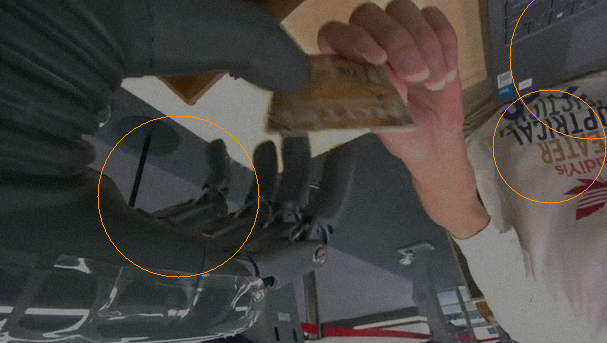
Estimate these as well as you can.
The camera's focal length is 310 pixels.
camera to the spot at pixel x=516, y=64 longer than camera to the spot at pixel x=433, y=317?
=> no
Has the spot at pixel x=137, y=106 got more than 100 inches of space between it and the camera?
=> no
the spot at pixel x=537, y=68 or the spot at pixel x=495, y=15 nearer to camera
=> the spot at pixel x=495, y=15
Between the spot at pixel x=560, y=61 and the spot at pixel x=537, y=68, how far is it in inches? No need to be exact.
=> roughly 1 inch
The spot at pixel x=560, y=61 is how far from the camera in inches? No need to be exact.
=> roughly 14 inches
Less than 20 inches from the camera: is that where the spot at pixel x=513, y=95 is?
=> yes
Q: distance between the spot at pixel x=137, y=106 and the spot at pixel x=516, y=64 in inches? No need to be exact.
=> roughly 55 inches
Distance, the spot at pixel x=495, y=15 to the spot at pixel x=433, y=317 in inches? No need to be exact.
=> roughly 122 inches
